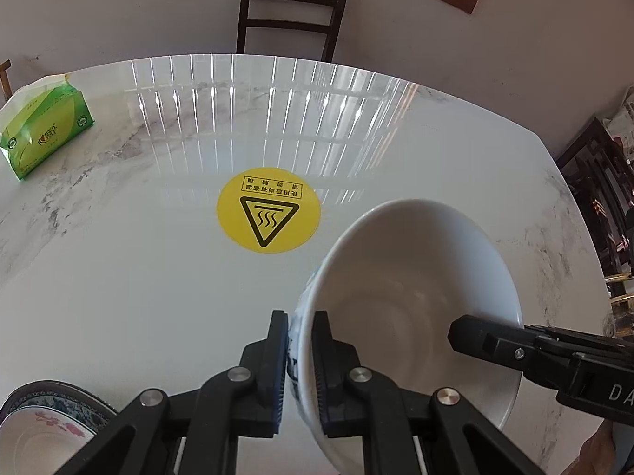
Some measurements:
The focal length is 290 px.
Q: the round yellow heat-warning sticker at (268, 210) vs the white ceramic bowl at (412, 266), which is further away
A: round yellow heat-warning sticker
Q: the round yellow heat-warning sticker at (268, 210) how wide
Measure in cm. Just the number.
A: 10.0
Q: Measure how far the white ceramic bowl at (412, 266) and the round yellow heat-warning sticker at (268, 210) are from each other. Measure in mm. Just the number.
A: 164
